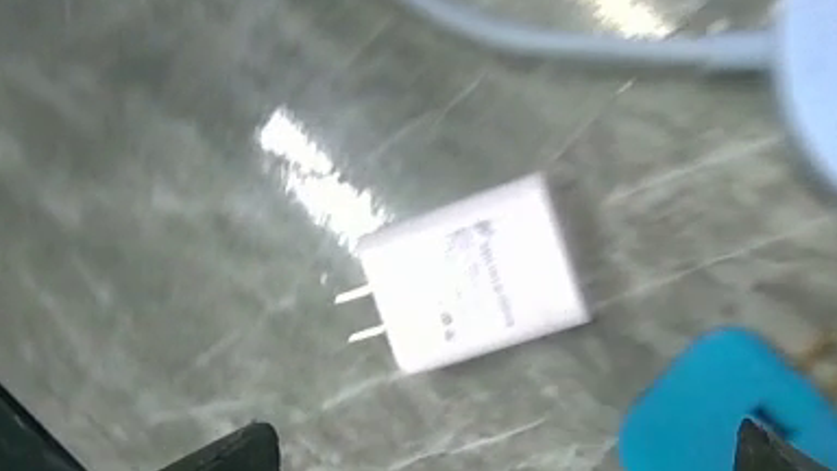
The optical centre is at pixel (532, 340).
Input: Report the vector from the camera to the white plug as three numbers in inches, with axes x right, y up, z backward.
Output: (-0.7, 0.7, -9.7)
